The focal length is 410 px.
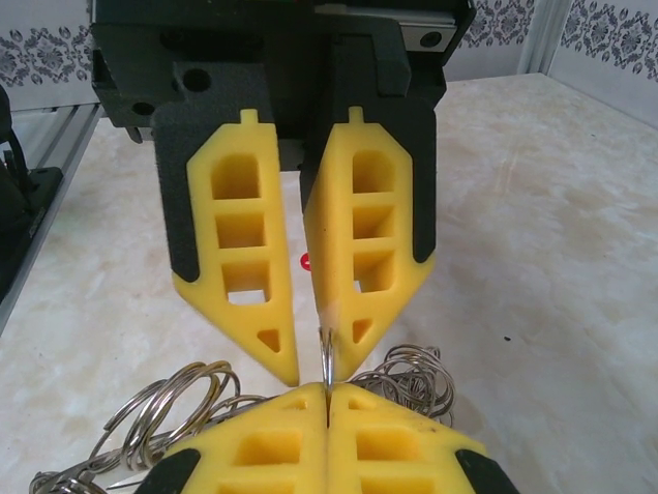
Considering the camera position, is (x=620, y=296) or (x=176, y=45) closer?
(x=176, y=45)

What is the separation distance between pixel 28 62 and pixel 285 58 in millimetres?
647

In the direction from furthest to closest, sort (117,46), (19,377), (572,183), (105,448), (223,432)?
(572,183)
(19,377)
(105,448)
(117,46)
(223,432)

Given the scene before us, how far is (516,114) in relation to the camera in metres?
0.558

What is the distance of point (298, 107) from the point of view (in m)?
0.120

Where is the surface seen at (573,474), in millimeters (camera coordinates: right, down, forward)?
(126, 117, 205)

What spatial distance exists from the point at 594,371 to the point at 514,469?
3.57 inches

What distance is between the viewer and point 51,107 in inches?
23.62

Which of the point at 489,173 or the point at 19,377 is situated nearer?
the point at 19,377

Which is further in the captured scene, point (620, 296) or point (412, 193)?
point (620, 296)

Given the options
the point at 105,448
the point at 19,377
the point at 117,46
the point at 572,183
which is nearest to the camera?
the point at 117,46

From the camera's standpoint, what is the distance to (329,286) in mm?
107

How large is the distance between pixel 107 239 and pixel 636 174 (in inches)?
21.09

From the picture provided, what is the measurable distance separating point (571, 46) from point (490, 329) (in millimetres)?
622

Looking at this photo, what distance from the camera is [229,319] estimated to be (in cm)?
9.1

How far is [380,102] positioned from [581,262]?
0.997 ft

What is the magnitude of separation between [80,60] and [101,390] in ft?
1.728

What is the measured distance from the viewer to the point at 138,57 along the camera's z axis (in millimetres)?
93

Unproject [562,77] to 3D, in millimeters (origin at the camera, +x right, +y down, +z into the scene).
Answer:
(399, -290, 693)

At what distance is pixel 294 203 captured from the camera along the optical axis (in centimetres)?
39.8

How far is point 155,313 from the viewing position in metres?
0.292

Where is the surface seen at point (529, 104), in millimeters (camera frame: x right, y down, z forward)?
(290, -206, 587)

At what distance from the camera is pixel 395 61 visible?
0.100 m
